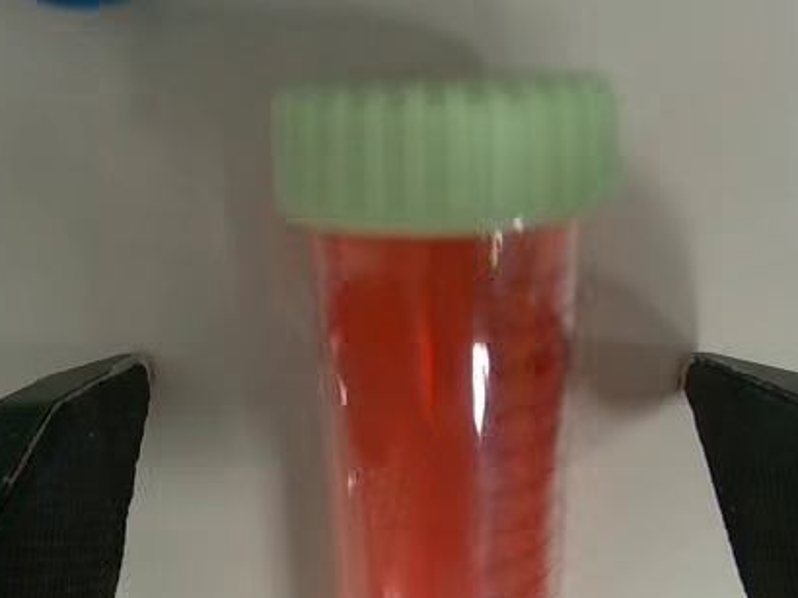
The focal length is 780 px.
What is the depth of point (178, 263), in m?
0.098
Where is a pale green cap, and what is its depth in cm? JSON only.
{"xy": [471, 156], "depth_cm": 7.3}
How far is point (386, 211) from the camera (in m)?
0.074
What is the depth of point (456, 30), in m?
0.087
